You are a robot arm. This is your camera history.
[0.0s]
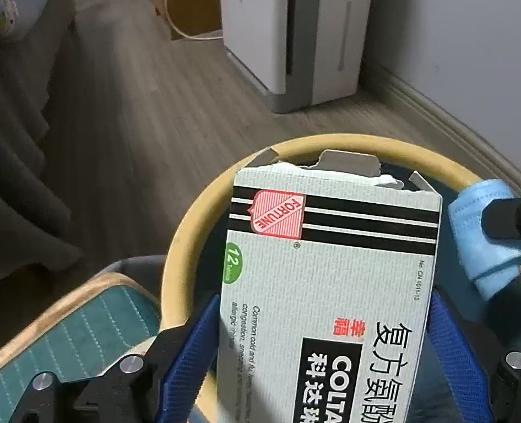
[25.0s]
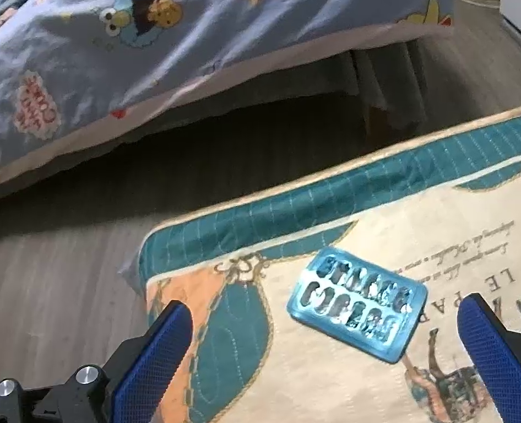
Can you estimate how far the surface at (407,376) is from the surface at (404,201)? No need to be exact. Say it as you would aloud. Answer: six inches
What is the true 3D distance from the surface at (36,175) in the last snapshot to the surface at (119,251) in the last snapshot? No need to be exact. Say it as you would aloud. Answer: fifteen inches
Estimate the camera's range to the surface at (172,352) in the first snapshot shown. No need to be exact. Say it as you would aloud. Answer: three inches
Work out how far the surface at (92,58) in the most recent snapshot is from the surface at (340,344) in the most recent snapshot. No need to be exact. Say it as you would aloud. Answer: twenty-three inches
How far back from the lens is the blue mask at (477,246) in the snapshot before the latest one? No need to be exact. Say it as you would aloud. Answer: five inches
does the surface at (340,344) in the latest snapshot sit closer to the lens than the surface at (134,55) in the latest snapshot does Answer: yes
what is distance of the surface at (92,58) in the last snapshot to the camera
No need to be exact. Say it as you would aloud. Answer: twenty inches
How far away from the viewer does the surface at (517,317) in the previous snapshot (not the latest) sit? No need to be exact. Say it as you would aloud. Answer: seven inches
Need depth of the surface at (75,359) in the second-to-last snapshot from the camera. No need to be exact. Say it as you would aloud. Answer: seven inches
